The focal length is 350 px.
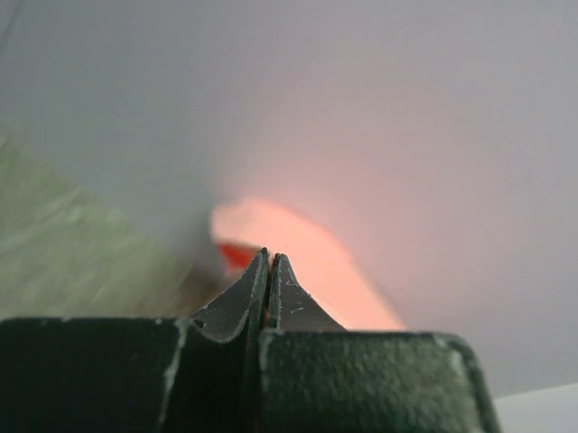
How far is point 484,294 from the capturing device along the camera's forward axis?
2.049 feet

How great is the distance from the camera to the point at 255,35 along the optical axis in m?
0.40

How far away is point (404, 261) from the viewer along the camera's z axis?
0.59m

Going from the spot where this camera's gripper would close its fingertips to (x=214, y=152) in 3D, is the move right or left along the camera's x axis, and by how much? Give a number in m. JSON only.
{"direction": "left", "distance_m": 0.097}

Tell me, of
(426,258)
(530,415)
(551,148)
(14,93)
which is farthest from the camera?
(530,415)

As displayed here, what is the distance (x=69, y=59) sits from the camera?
1.432ft

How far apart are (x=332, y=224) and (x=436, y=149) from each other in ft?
0.61

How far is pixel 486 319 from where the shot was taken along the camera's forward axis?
2.198 ft

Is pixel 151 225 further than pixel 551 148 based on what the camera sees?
Yes

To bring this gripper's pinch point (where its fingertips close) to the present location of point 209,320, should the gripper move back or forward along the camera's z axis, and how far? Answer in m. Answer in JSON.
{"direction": "back", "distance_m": 0.072}

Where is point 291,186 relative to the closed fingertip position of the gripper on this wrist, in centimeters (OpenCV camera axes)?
(1.1, -6.5, 37.2)

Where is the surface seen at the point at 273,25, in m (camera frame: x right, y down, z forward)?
(-0.016, -0.213, 0.387)

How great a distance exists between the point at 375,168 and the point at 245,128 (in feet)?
0.61

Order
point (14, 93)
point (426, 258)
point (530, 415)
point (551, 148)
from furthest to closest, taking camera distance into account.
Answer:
1. point (530, 415)
2. point (426, 258)
3. point (14, 93)
4. point (551, 148)

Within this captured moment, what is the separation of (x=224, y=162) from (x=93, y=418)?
493mm

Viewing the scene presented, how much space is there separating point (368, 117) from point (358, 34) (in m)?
0.10

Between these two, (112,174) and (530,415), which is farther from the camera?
(530,415)

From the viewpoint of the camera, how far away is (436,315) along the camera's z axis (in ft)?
2.22

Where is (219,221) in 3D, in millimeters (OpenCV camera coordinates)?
(-108, 4, 564)

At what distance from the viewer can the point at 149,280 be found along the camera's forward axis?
613mm

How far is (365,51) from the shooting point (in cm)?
39.5

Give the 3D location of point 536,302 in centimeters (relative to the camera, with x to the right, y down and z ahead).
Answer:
(44.6, 15.0, 62.6)

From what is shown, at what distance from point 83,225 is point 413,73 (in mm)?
537

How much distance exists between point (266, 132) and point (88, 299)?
14.18 inches

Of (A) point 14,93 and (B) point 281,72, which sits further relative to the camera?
(A) point 14,93

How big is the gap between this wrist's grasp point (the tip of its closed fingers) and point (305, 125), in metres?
0.34

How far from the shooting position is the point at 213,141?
48.6 cm
